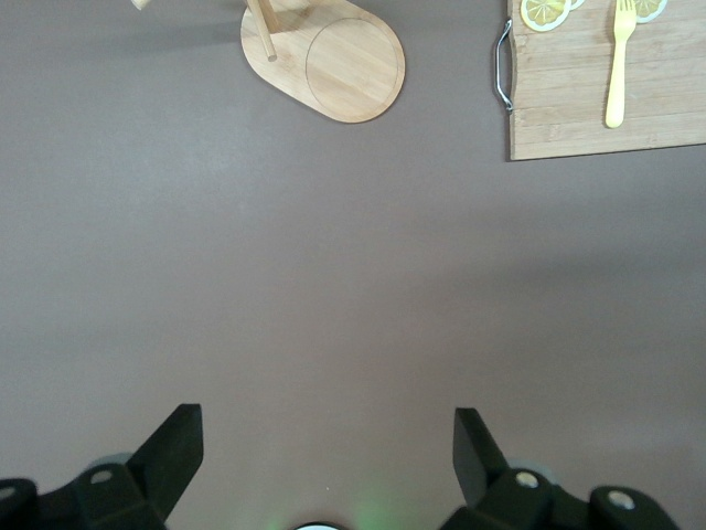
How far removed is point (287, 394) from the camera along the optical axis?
0.653 meters

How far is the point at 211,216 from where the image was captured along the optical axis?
1.957 ft

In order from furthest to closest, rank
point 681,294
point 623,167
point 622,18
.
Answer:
1. point 681,294
2. point 623,167
3. point 622,18

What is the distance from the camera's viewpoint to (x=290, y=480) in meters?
0.683

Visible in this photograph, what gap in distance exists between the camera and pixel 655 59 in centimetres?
54.5

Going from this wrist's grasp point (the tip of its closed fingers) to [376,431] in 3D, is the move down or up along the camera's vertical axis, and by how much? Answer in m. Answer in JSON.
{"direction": "down", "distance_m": 0.190}

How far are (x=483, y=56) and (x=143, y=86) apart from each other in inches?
17.73

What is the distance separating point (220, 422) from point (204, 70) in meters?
0.510

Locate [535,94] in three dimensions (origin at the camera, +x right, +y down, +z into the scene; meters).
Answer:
(0.233, -0.228, 0.553)

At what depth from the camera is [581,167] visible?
0.590 meters

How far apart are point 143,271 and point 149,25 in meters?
0.325

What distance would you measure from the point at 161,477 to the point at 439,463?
641 mm

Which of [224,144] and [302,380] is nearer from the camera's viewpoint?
[224,144]

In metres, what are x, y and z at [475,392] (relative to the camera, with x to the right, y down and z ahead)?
(0.184, 0.189, 0.656)

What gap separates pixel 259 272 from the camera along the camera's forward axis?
0.613m

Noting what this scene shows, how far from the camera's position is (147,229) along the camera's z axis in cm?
59.9

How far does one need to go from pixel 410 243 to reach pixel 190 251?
1.028ft

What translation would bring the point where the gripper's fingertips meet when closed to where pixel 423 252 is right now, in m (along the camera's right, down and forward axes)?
(0.105, -0.087, 0.447)

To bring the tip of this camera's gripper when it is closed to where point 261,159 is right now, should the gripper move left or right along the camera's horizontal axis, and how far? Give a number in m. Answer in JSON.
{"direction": "left", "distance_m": 0.118}

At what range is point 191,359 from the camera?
0.639m

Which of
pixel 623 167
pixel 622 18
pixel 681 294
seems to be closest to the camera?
pixel 622 18

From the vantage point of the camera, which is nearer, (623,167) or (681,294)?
(623,167)

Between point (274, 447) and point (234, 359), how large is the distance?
0.520 feet

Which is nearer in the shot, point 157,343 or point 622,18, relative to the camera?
point 622,18

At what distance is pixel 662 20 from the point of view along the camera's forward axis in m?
0.536

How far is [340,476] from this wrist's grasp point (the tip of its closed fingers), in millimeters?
584

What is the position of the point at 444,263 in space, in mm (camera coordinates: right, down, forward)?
(126, -9, 615)
